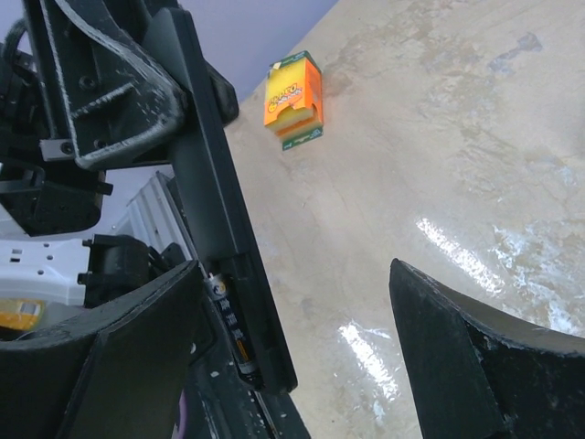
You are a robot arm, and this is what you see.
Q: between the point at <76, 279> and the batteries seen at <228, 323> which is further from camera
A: point at <76, 279>
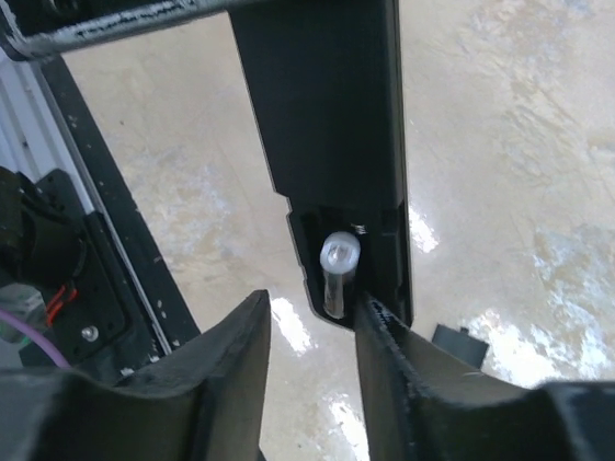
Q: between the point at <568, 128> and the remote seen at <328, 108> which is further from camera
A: point at <568, 128>
